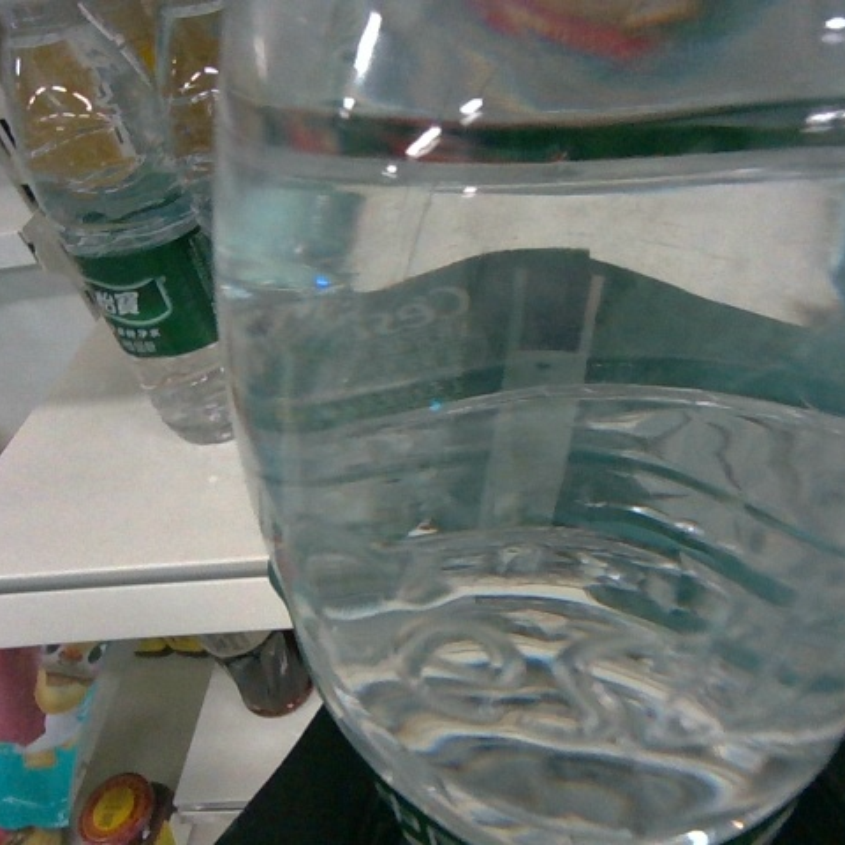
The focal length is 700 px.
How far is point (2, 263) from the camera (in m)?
0.56
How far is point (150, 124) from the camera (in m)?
0.29
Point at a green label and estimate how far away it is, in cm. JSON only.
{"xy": [152, 294], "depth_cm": 31.8}
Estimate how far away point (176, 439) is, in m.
0.39
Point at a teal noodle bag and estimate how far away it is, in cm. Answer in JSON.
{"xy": [0, 720], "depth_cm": 50.0}
